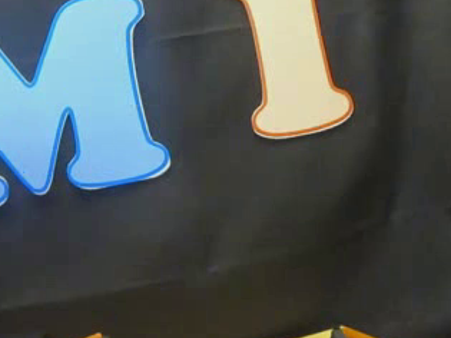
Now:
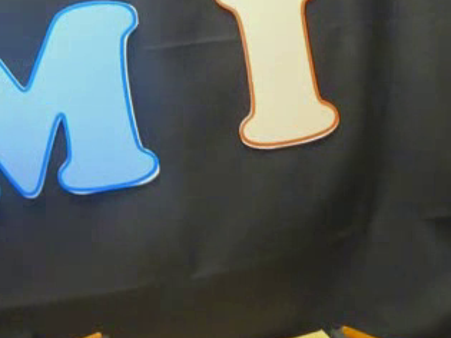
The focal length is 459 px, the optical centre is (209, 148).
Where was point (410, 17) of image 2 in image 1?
[424, 2]
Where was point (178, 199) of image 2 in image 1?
[190, 193]
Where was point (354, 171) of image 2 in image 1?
[371, 160]
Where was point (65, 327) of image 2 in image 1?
[76, 326]
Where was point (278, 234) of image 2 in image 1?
[295, 227]
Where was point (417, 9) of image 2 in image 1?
out of view
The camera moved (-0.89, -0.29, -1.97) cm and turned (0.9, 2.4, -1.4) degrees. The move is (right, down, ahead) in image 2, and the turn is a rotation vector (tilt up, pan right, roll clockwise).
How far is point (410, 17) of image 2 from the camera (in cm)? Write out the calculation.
Match in image 1: (424, 2)
Lens distortion: too large to triangulate
Depth by eye: about 72.9 cm
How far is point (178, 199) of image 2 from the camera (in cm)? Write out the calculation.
Match in image 1: (190, 193)
Lens distortion: too large to triangulate
Depth by eye: about 67.6 cm
